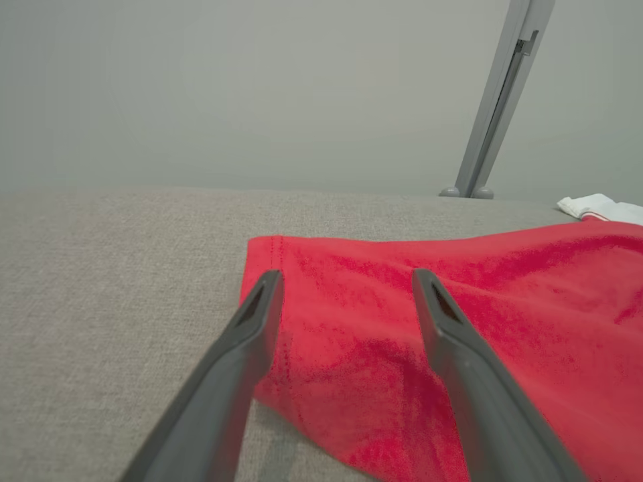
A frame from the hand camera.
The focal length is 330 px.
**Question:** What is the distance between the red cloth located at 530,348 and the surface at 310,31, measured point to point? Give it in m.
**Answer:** 0.482 m

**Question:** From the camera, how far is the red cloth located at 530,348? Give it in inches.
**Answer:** 5.6 in

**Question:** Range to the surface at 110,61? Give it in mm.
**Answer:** 491 mm

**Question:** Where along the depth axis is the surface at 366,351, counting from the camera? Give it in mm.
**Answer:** 137 mm

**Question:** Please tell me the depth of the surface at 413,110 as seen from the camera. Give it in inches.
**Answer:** 20.6 in

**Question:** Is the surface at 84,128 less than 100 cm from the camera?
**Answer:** Yes

